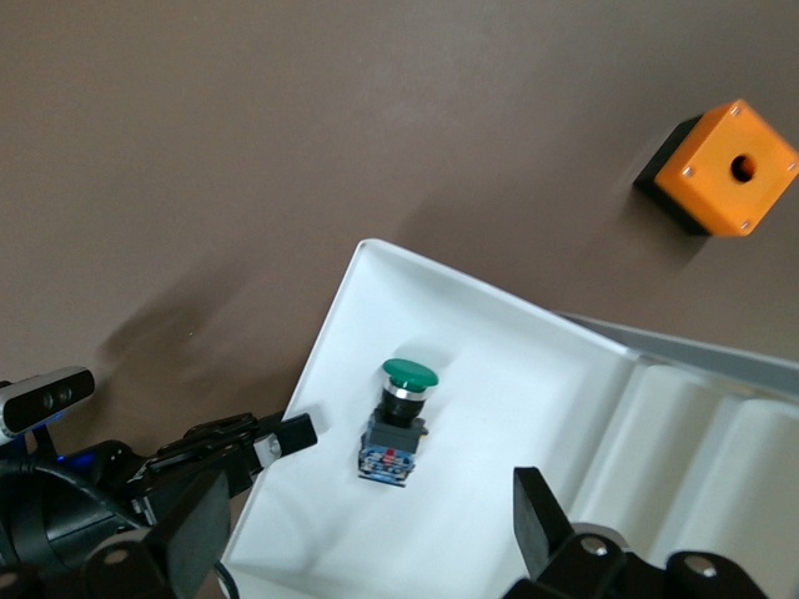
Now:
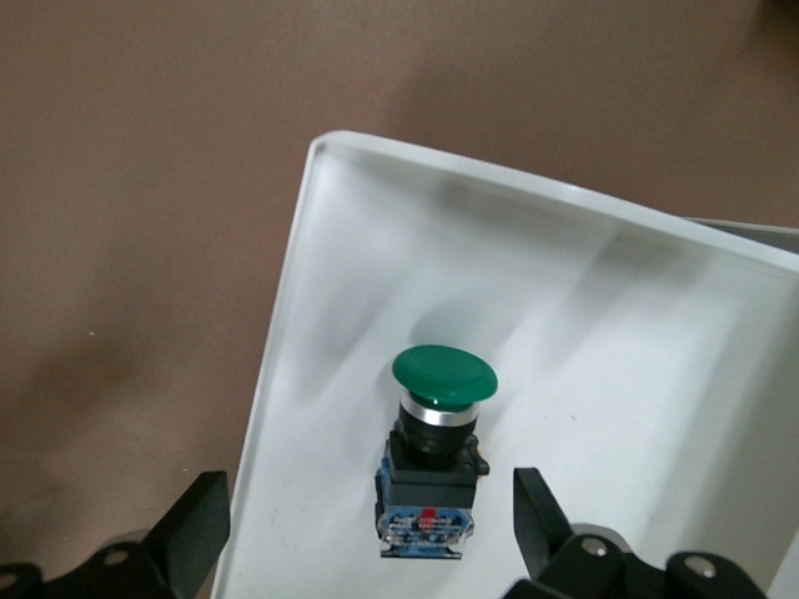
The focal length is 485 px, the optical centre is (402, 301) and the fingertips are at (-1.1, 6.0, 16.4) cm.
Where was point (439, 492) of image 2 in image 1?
[398, 440]
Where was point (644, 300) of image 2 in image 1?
[531, 353]
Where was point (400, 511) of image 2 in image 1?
[374, 448]
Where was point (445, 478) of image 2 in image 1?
[402, 432]
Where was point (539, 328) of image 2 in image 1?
[469, 362]
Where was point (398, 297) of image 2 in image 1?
[392, 329]
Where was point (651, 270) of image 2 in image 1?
[537, 339]
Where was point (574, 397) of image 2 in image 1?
[487, 406]
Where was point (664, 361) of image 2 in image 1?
[542, 392]
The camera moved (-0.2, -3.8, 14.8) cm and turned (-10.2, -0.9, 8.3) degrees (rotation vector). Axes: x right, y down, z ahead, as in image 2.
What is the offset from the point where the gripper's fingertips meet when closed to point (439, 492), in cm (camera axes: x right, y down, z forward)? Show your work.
In image 1: (398, 440)
Lens distortion: small
With the camera's turn undone = (398, 440) rotated by (10.2, 0.9, -8.3) degrees = (419, 349)
Parallax in y = 349 − 492 = -143 px
Pixels from centre = 349 − 301 = 48 px
Depth = (focal length × move down − pixels from centre × move ahead) / parallax = (485 × (-3.8) − 48 × 14.8) / (-143) = (-1843 − 710.4) / (-143) = -2553.4 / (-143) = 17.9 cm
Right of the camera = (x − centre x) × depth / focal length = (439 − 402) × 17.9 / 485 = 1.4 cm
Down from the camera = (y − centre y) × depth / focal length = (492 − 301) × 17.9 / 485 = 7.0 cm
From the fingertips = (right, down, depth) − fingertips = (1.4, 7.0, 17.9) − (-1.1, 6.0, 16.4) = (2.5, 1.0, 1.5) cm
Between the fingers? maybe
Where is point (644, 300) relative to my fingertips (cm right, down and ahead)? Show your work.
In image 1: (531, 353)
Lens distortion: small
With the camera's turn undone = (531, 353) rotated by (10.2, 0.9, -8.3) degrees = (539, 247)
Parallax in x = 539 − 644 = -105 px
Pixels from centre = 539 − 402 = 137 px
Depth = (focal length × move right − pixels from centre × move ahead) / parallax = (485 × (-0.2) − 137 × 14.8) / (-105) = (-97 − 2027.6) / (-105) = -2124.6 / (-105) = 20.2 cm
Right of the camera = (x − centre x) × depth / focal length = (644 − 402) × 20.2 / 485 = 10.1 cm
Down from the camera = (y − centre y) × depth / focal length = (300 − 301) × 20.2 / 485 = 0.0 cm
From the fingertips = (right, down, depth) − fingertips = (10.1, 0.0, 20.2) − (-1.1, 6.0, 16.4) = (11.2, -6.0, 3.8) cm
Between the fingers? no
